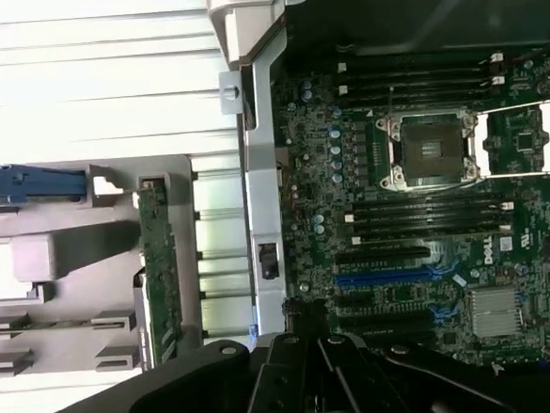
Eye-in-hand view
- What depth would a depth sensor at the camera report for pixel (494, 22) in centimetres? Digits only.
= 28.9
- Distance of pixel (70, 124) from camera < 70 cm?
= yes
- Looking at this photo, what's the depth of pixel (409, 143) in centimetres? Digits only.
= 34.4
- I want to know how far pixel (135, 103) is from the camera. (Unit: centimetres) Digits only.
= 36.7
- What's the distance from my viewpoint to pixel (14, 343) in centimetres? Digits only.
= 37.1
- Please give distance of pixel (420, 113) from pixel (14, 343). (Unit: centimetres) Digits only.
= 45.6
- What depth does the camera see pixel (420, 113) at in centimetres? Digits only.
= 34.4
